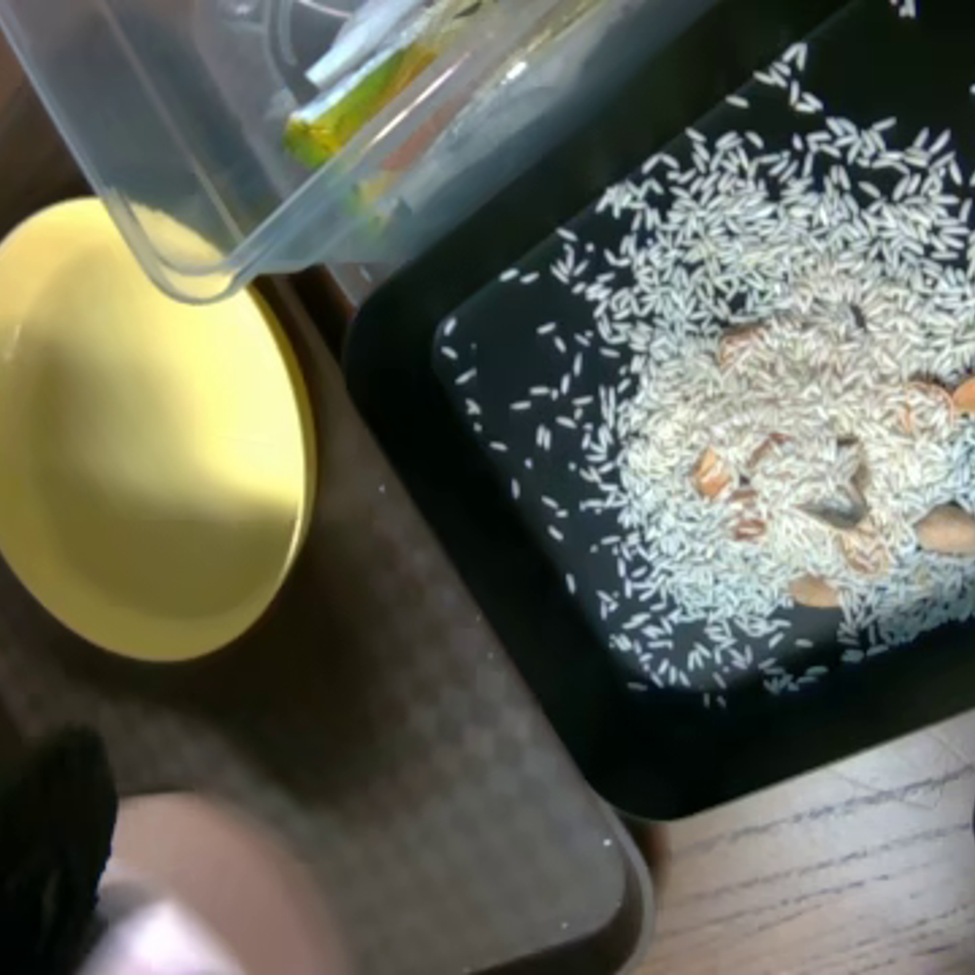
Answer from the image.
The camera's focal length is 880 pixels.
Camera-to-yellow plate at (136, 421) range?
About 14.3 inches.
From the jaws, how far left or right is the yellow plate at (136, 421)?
6.6 inches to the left.
